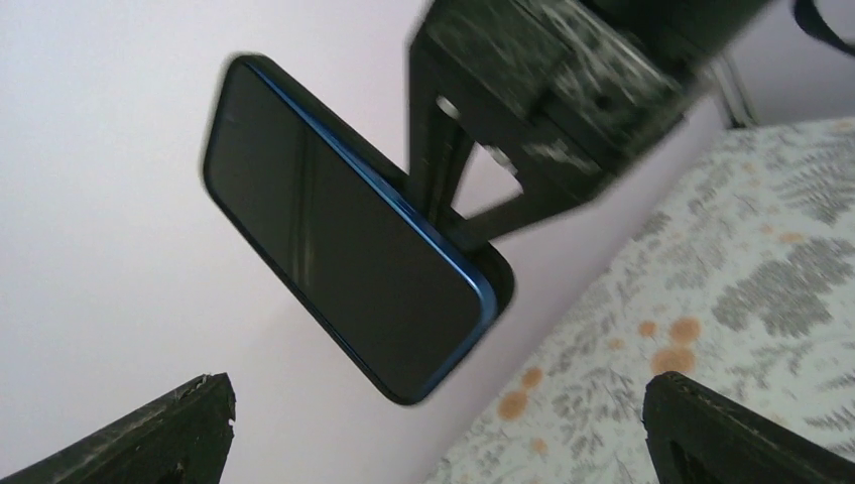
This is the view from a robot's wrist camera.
**Looking at this frame, should the TCP go left to align with the thin dark phone case at <494, 267>? Return a boolean.**
False

